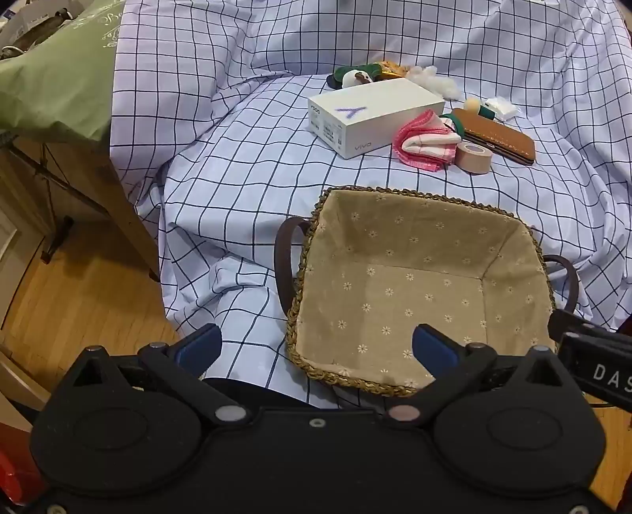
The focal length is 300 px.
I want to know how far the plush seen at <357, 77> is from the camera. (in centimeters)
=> 41.0 centimeters
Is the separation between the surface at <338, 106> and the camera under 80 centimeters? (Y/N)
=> Y
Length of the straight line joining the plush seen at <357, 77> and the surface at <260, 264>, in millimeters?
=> 332 millimeters
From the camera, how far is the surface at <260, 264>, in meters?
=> 0.343 meters
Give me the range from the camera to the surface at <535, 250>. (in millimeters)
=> 243 millimeters
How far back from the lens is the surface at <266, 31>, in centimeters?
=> 46.8 centimeters
